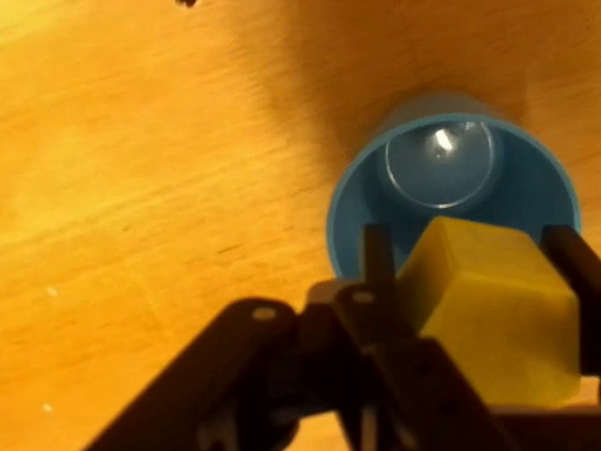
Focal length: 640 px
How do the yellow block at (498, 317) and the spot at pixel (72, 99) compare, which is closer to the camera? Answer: the yellow block at (498, 317)
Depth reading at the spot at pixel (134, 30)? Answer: 279 mm
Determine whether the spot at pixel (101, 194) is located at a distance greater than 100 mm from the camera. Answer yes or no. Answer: yes
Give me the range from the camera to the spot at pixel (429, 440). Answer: 80 mm
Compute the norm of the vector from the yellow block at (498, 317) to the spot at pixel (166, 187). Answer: 206 mm
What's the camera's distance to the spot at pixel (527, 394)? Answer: 134 mm
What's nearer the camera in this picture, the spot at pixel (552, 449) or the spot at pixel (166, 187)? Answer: the spot at pixel (552, 449)
